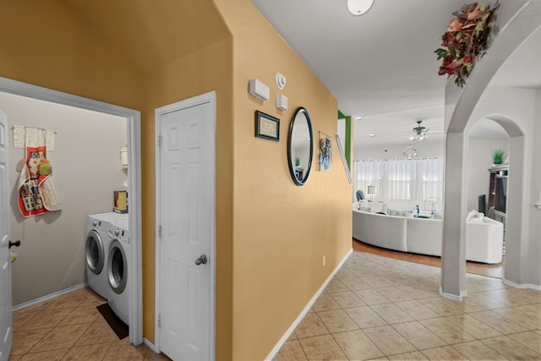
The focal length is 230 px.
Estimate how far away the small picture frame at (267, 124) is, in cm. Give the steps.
Opposite edges: (255, 110), (278, 141)
True size ≈ 26.9 cm
Apparent size = √((278 − 255)² + (141 − 110)²) = 39 px
Distance from the camera = focal length × true size / apparent size = 230 × 26.9 / 39 = 158.6 cm
